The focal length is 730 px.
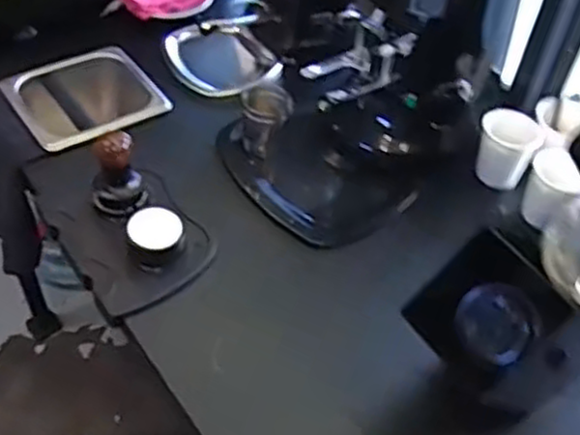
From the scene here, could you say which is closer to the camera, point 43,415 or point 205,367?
point 205,367

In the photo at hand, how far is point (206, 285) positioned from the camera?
0.807 meters

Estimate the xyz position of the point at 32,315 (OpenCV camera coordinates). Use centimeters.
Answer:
(-65.0, 24.8, 187.7)

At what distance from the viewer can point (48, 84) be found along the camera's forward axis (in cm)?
103.2

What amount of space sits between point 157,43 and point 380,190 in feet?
1.386

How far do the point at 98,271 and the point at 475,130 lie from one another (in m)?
0.488

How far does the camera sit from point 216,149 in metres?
0.964

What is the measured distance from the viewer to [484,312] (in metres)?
0.638

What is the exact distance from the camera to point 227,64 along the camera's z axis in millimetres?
1157

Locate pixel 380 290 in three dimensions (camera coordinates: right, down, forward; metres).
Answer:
(0.099, 0.080, 0.805)

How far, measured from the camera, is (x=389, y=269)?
2.700 feet

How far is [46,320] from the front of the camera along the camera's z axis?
6.069 ft

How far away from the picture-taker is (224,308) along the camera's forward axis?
2.605 feet

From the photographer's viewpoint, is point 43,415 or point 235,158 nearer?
point 235,158

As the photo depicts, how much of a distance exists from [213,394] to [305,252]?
0.628ft

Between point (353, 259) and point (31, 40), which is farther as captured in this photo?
point (31, 40)

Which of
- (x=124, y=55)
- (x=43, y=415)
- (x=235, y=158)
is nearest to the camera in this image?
(x=235, y=158)

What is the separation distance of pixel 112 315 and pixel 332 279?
0.782 feet

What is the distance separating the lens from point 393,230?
86.2 cm

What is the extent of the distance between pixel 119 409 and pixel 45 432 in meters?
0.167

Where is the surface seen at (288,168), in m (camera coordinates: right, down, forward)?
(-0.003, -0.097, 1.465)

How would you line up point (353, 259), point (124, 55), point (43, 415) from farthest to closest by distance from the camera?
point (43, 415) → point (124, 55) → point (353, 259)

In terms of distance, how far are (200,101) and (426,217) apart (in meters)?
0.365
